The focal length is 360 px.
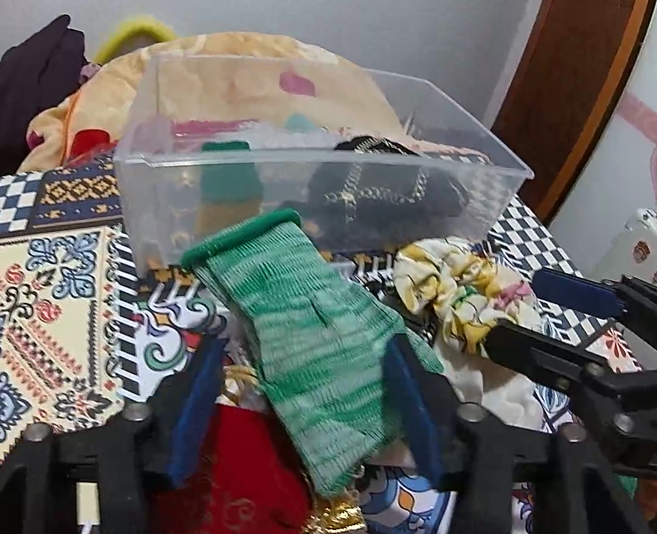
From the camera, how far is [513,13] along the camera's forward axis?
161.1 centimetres

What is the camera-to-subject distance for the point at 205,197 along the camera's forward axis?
15.7 centimetres

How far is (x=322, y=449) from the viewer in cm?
9.5

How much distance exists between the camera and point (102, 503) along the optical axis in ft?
0.143

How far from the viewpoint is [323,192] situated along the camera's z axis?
18.0cm

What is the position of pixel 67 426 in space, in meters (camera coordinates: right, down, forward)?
(-0.114, 0.073, 0.118)

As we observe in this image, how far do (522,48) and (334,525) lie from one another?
2.564 meters

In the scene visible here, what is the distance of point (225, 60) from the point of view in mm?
243

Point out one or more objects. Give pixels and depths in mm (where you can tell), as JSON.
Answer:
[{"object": "red pouch", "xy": [241, 494], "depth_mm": 97}, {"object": "clear plastic bin", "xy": [494, 177]}, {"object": "green knit glove", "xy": [312, 335], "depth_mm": 118}, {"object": "door", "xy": [582, 47], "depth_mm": 1382}]

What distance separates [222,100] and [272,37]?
609 mm

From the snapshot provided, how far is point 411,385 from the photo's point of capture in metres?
0.091

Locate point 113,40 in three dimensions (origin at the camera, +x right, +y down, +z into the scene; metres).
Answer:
(-0.849, -0.901, 1.037)

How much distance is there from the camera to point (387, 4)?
138.8 cm

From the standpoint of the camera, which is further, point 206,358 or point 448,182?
point 448,182

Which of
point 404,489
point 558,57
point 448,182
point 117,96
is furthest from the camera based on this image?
point 558,57

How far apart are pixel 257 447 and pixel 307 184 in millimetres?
120

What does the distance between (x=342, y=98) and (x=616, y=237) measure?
1207 millimetres

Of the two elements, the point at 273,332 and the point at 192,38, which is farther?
the point at 192,38
